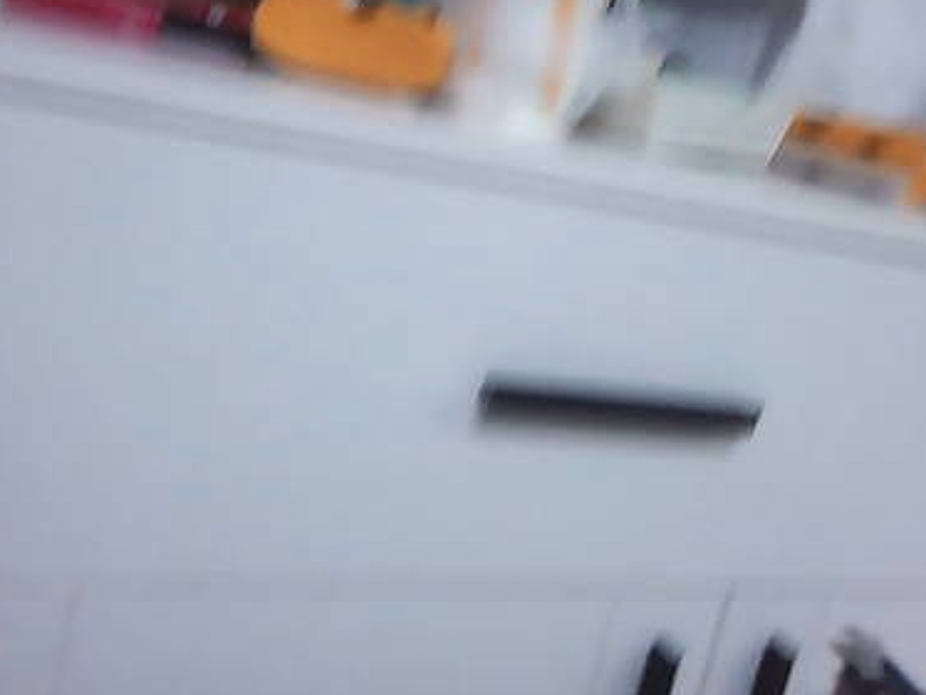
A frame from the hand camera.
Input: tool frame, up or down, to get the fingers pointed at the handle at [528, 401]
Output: down
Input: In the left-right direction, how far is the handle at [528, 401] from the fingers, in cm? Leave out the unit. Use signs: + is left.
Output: -1.5
